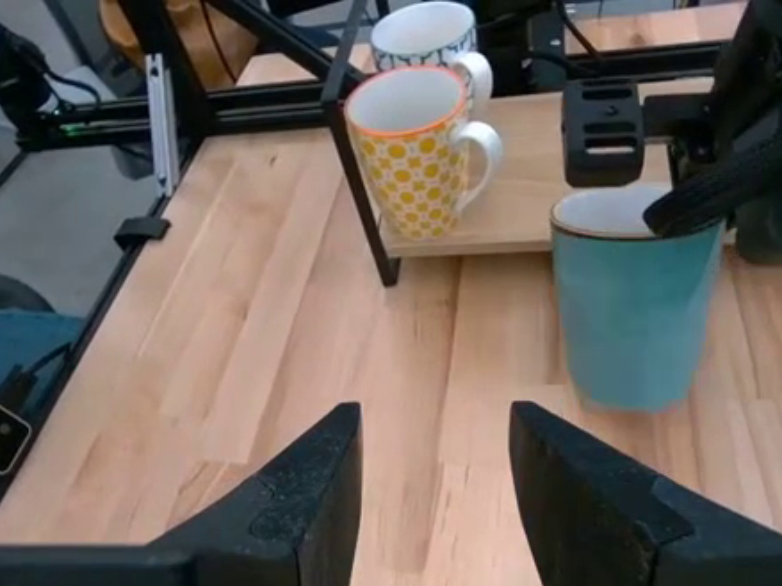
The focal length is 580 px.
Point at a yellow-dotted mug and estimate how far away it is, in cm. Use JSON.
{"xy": [421, 168], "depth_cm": 39.2}
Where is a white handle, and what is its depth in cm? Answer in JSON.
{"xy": [472, 68], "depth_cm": 43.1}
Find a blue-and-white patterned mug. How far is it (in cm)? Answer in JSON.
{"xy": [424, 34], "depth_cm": 44.5}
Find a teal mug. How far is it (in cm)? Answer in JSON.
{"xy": [635, 278], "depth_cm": 28.5}
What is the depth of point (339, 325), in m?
0.486
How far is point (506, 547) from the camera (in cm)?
35.3
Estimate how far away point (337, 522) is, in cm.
7.8
